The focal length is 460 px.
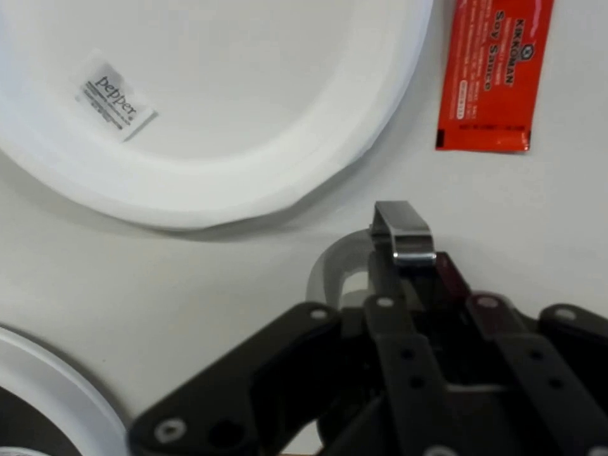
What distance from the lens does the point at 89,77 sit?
0.753ft

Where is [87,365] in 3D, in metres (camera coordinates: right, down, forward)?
(-0.133, 0.084, 0.290)

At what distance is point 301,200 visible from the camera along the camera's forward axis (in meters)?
0.251

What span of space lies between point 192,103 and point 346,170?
3.33 inches

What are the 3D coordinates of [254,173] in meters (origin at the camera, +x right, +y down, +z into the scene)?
(-0.025, -0.028, 0.238)

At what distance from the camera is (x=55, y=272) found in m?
0.269

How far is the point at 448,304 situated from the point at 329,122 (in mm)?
122

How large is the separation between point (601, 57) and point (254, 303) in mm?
222

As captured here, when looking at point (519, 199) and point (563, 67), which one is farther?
point (519, 199)

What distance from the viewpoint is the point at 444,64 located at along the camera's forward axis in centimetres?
22.5

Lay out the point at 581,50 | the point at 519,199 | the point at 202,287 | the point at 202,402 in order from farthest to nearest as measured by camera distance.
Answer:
the point at 202,287 → the point at 519,199 → the point at 581,50 → the point at 202,402

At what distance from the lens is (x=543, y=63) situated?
224mm

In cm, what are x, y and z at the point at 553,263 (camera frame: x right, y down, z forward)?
(14.4, 2.1, 26.2)

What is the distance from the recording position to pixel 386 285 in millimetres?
139

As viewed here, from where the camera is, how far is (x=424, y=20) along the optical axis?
20.3cm

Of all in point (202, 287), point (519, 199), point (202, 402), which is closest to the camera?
point (202, 402)

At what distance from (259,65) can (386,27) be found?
2.45 inches

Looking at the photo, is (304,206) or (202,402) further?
(304,206)

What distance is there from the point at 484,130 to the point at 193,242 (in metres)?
0.167

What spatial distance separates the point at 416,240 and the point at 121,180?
155 mm

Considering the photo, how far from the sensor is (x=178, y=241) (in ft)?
0.856

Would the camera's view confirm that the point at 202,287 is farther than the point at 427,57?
Yes

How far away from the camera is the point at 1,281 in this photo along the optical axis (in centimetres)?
27.2
